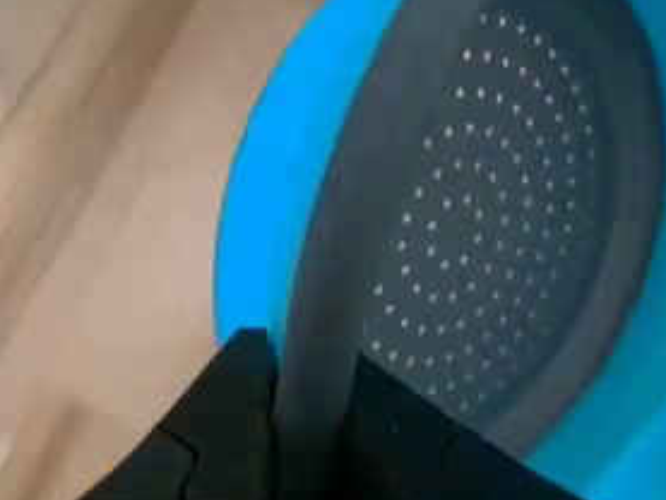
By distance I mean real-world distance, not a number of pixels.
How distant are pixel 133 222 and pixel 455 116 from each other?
22.9 cm

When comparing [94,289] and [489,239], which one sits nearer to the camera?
[489,239]

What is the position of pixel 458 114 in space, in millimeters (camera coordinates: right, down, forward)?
(21, -24, 142)

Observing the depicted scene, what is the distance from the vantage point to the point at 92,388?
0.314m

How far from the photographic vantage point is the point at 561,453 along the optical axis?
0.578ft

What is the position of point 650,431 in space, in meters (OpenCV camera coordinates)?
(0.067, 0.039, 0.180)

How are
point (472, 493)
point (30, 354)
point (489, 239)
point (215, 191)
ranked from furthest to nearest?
1. point (215, 191)
2. point (30, 354)
3. point (489, 239)
4. point (472, 493)

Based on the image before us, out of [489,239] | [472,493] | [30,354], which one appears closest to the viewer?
[472,493]

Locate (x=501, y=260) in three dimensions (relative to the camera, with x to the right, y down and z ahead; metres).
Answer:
(0.032, 0.002, 0.160)

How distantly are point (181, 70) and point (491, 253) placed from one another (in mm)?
257

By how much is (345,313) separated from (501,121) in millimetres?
80

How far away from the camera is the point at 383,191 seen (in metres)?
0.079

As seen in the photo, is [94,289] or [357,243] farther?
[94,289]

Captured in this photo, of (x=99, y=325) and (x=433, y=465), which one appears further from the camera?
(x=99, y=325)

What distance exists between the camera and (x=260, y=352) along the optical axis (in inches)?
3.80

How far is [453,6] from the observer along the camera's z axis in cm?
7.7

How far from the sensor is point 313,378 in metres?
0.081

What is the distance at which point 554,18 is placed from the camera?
0.151 meters

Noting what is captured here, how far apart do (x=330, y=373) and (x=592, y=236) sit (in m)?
0.109

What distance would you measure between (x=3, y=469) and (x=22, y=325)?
2.28 inches

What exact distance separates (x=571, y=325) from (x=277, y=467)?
0.110 m

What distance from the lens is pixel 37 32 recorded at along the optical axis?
0.350m

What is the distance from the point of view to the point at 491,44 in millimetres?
142
